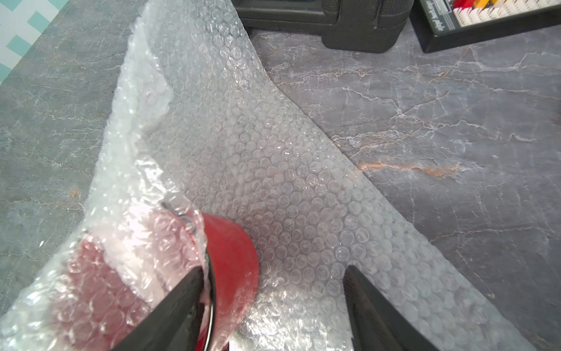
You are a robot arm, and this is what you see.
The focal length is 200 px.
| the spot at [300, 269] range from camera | 15 cm |
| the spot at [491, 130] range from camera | 17 cm |
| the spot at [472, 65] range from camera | 18 cm |
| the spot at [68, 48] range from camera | 36 cm |
